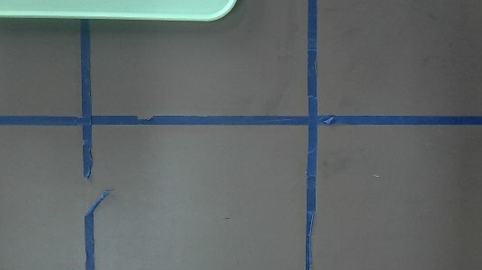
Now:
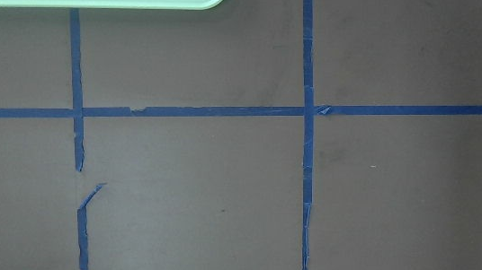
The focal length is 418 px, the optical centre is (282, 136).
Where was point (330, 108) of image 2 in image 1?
[334, 117]
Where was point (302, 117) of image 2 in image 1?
[306, 127]
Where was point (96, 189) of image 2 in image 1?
[103, 196]
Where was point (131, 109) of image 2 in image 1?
[139, 118]
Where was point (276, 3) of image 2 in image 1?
[281, 14]
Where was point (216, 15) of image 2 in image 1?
[223, 27]
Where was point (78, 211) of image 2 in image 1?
[85, 217]
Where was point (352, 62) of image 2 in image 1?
[355, 73]
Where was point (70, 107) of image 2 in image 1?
[79, 115]
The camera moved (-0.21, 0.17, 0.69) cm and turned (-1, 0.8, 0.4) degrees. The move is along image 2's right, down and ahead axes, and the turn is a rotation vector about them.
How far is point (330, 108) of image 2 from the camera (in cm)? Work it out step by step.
Match in image 1: (334, 117)
Lens distortion: small
Without the rotation = (334, 117) rotated by (1, -0.8, -0.4) degrees = (328, 109)
Disparity in x = 328 - 330 = -2 px, too small to triangulate
Depth by eye: about 45.1 cm
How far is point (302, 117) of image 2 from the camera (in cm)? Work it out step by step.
Match in image 1: (306, 127)
Lens distortion: small
Without the rotation = (306, 127) rotated by (1, -0.8, -0.4) degrees = (300, 120)
Disparity in y = 120 - 117 = 3 px, too small to triangulate
Depth by eye: about 45.0 cm
